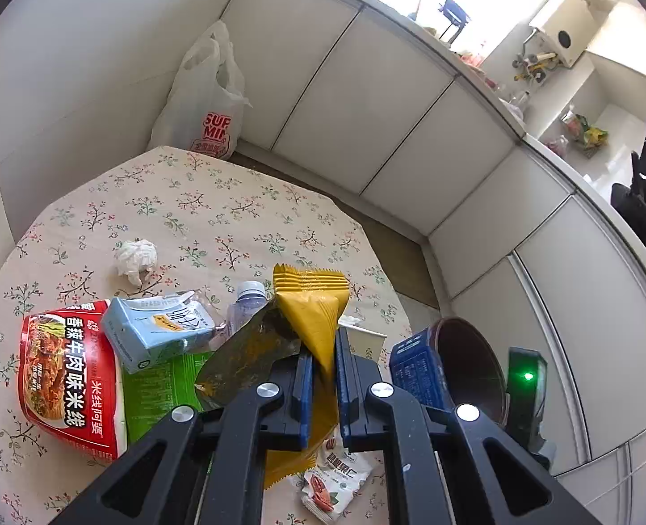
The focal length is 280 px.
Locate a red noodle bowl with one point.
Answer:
(65, 372)

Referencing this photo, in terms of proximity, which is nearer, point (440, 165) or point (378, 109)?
point (378, 109)

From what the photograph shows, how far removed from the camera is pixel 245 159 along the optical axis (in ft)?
3.225

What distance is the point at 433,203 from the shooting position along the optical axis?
1121mm

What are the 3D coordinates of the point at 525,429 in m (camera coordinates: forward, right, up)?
(0.136, 0.153, -0.124)

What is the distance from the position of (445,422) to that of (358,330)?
0.680ft

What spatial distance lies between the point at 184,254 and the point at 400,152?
35.31 inches

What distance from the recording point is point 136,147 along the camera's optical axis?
62.3 centimetres

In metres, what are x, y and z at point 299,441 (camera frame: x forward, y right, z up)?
(0.061, -0.006, -0.047)

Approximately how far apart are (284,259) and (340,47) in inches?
29.89

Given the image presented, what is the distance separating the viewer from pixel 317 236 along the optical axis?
19.11 inches

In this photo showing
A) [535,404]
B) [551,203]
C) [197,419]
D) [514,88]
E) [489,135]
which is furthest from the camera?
[514,88]

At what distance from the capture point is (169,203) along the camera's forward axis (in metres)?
0.350

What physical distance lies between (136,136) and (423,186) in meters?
1.065

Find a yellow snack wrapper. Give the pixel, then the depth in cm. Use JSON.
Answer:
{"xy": [312, 305], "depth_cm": 11.1}

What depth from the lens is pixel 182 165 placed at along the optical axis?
417mm

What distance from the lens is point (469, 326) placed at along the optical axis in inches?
20.60

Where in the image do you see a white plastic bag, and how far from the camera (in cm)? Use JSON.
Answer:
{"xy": [205, 108], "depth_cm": 65.3}

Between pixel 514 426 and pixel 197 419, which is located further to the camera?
pixel 514 426

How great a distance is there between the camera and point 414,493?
0.126ft
